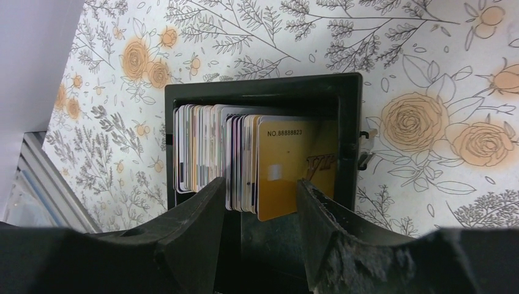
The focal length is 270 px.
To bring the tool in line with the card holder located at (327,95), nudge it right.
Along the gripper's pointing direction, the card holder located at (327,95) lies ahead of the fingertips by 0.8 in.
